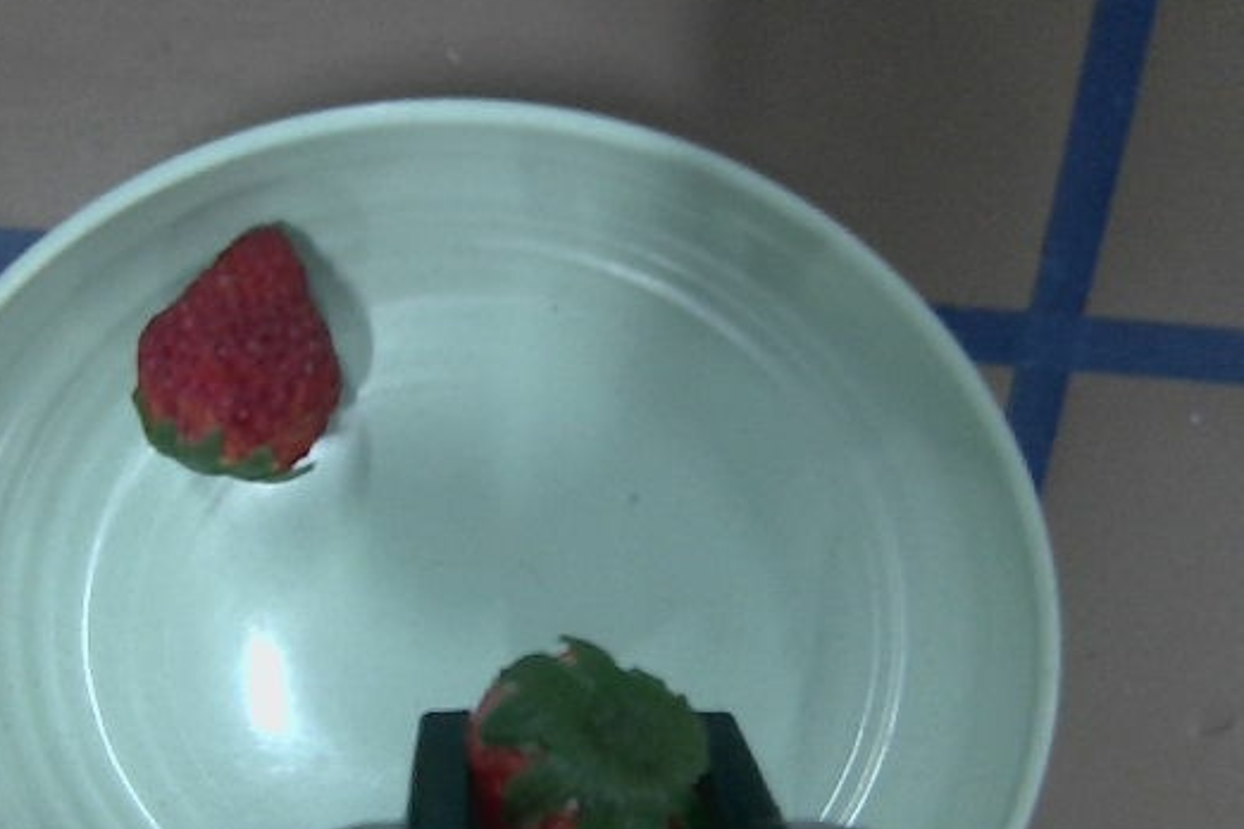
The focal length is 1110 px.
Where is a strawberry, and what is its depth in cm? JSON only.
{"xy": [239, 384], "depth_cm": 16.3}
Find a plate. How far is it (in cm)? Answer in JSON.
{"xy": [654, 420], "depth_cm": 18.6}
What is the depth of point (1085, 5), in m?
0.175
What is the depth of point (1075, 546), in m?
0.202
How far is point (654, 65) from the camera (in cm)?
17.6
